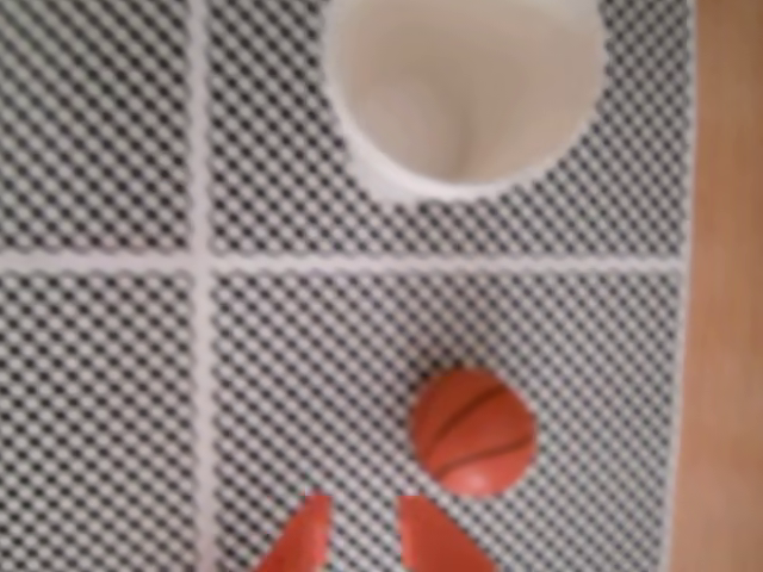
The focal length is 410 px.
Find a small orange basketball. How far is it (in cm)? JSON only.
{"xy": [473, 430], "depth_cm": 18.7}
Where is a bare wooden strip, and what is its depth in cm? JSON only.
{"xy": [727, 287], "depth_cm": 26.1}
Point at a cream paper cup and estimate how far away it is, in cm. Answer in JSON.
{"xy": [465, 89], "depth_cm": 15.6}
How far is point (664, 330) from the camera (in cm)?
25.5
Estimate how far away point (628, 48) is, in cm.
23.6
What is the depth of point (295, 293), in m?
0.219
